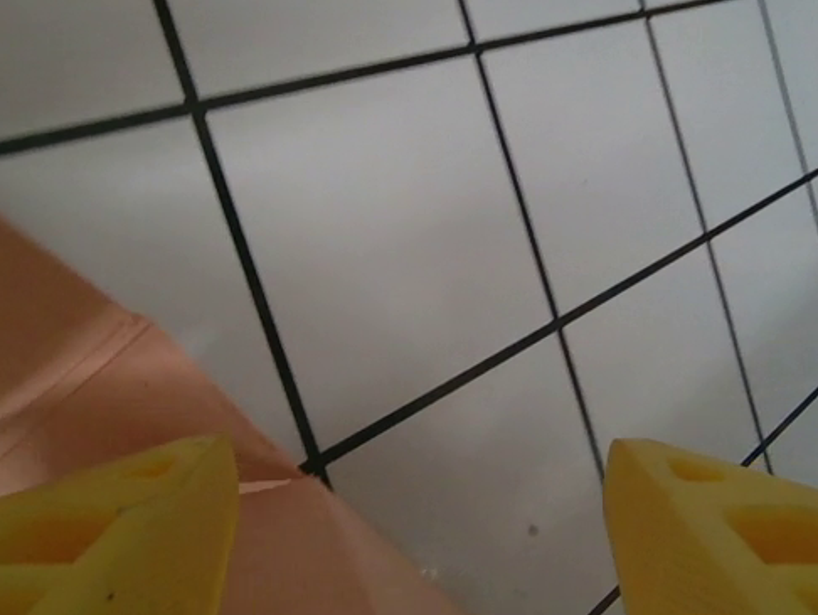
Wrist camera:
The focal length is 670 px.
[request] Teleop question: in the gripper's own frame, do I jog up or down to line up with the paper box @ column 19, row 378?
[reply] down
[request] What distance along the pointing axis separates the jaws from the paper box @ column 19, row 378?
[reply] around 43 mm
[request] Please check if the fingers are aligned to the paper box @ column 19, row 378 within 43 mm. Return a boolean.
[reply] false
